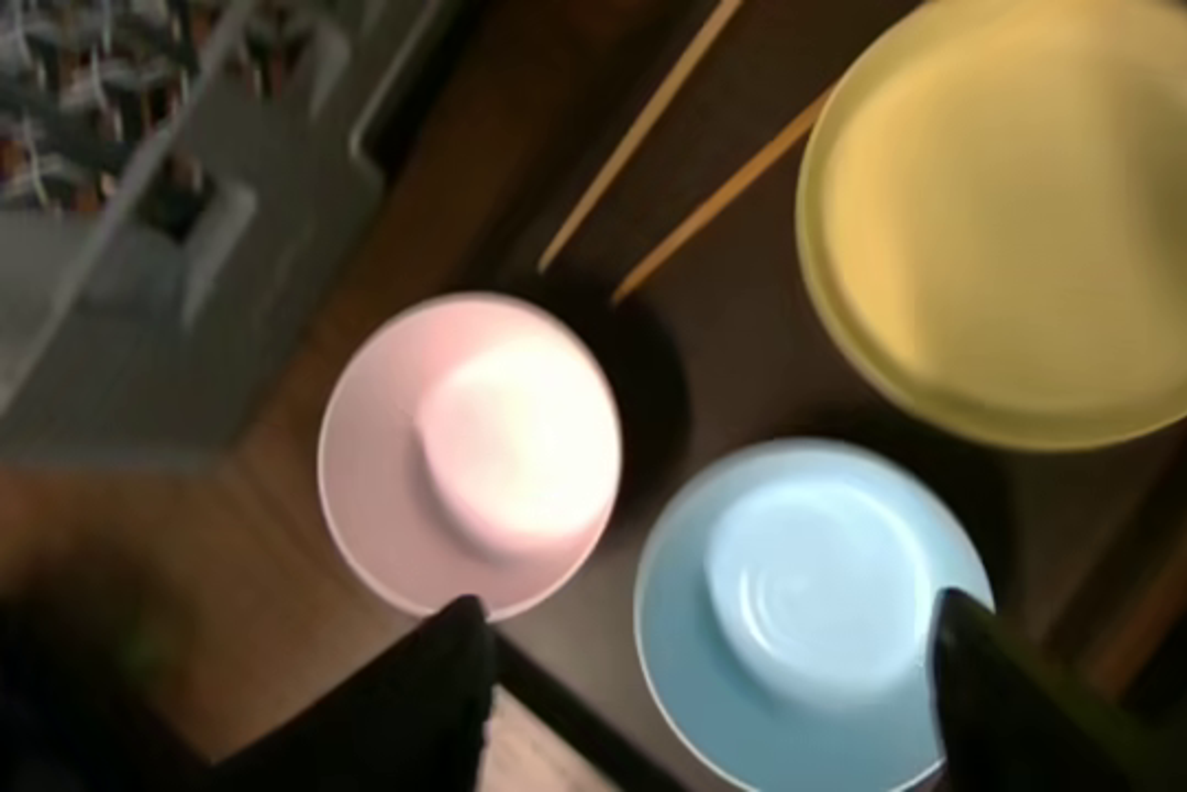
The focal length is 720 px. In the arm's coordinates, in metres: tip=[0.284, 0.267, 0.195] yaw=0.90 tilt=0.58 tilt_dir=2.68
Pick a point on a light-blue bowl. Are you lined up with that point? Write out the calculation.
Light-blue bowl: at (807, 548)
Going straight down, the gripper lands at: (765, 548)
Gap right in the picture ≈ 0.017 m
Gap up in the picture ≈ -0.001 m
Picture right, in the arm's axes = (cos(yaw), sin(yaw)) = (cos(0.90), sin(0.90)) = (0.622, 0.783)
Picture up, in the arm's axes = (-sin(yaw), cos(yaw)) = (-0.783, 0.622)
Move = gap right × picture right + gap up × picture up = 0.017 × (0.622, 0.783) + (-0.001) × (-0.783, 0.622) = (0.011, 0.013) m
Goal = tip + move = (0.284, 0.267) + (0.011, 0.013) = (0.295, 0.280) m
Length of the move = √(0.011² + 0.013²) = 0.017 m
Lined up (within 0.02 m)? 0.017 < 0.02, so yes
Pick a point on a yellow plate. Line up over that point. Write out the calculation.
Yellow plate: at (1058, 194)
Going straight down, the gripper lands at: (765, 548)
Gap right in the picture ≈ 0.120 m
Gap up in the picture ≈ 0.141 m
Picture right, in the arm's axes = (cos(yaw), sin(yaw)) = (cos(0.90), sin(0.90)) = (0.622, 0.783)
Picture up, in the arm's axes = (-sin(yaw), cos(yaw)) = (-0.783, 0.622)
Move = gap right × picture right + gap up × picture up = 0.120 × (0.622, 0.783) + 0.141 × (-0.783, 0.622) = (-0.036, 0.182) m
Goal = tip + move = (0.284, 0.267) + (-0.036, 0.182) = (0.248, 0.449) m
Length of the move = √((-0.036)² + 0.182²) = 0.186 m
Lined up before the move (within 0.02 m)? 0.186 ≥ 0.02, so no
